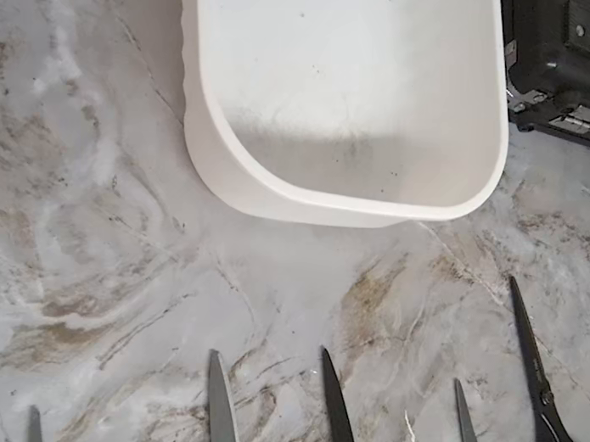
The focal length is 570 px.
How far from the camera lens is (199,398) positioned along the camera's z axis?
0.26 meters

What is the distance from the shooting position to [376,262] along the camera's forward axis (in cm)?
32.7

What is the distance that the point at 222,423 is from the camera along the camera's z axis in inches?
10.31

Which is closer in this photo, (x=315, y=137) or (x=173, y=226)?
(x=173, y=226)

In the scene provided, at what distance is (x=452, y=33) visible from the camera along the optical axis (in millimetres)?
332

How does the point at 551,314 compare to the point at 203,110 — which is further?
the point at 551,314

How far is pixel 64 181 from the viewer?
0.851 feet

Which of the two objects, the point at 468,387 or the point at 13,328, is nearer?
the point at 13,328

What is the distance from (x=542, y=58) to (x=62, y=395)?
296 mm

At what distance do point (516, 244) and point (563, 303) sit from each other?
0.173 feet

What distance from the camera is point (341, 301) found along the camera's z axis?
12.23 inches

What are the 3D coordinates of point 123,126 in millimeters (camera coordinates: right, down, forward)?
(-82, -40, 278)

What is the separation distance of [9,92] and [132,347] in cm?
11.8

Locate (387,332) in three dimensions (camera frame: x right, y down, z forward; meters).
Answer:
(0.051, 0.060, 0.320)

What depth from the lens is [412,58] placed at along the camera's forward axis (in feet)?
1.17

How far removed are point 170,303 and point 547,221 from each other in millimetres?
267

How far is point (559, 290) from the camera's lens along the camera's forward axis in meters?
0.39
